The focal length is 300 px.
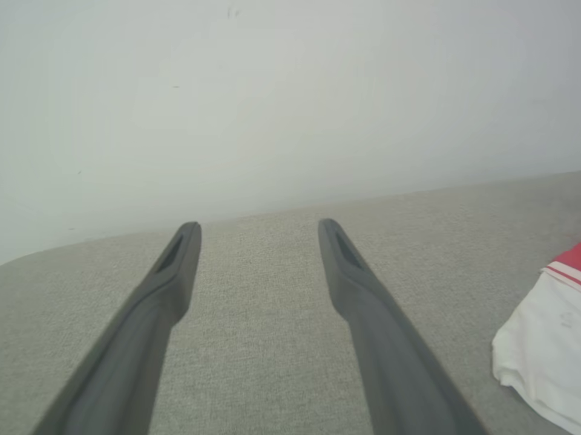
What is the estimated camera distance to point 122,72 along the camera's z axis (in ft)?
1.43

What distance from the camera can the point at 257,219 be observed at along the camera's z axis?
1.292 ft

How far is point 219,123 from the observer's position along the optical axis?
497 millimetres

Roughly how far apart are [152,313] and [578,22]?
783 millimetres

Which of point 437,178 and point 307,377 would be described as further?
point 437,178

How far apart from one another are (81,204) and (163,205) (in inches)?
6.08

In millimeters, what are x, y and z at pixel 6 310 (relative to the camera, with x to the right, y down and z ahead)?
(-290, 96, 278)

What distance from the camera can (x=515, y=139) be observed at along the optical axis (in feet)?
1.97

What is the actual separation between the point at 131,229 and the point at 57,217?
14.0cm

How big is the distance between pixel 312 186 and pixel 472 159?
0.33 metres

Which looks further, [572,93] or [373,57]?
[572,93]

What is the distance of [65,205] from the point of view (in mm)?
532

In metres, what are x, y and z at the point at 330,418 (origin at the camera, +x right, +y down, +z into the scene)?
(0.023, 0.118, 0.176)

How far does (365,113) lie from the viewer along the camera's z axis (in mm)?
527

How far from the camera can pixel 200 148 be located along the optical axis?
20.22 inches

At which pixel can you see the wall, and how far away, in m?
[275,90], 0.484 m

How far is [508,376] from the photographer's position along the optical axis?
0.19m

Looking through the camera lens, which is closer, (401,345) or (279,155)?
(401,345)
